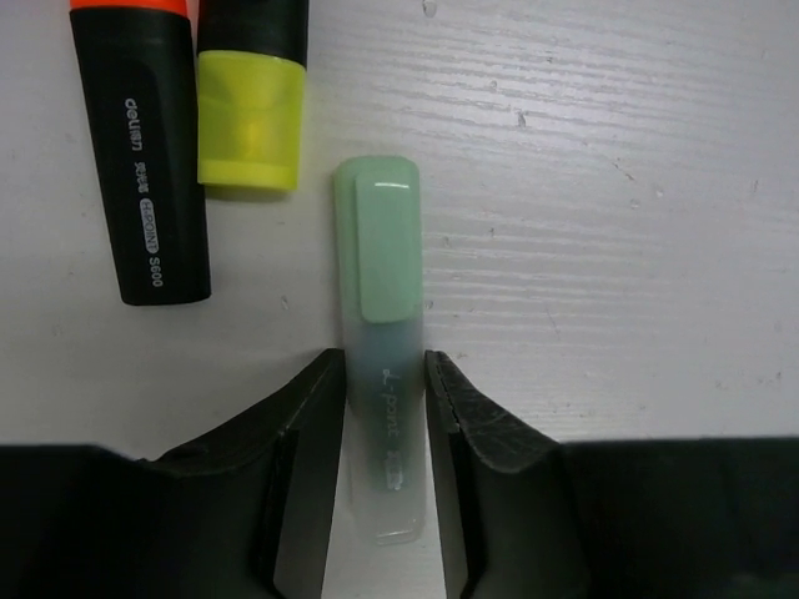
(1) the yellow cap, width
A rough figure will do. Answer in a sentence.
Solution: In reality, the yellow cap is 25 millimeters wide.
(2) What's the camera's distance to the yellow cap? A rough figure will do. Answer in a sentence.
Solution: Relative to the camera, the yellow cap sits at a depth of 120 millimeters.
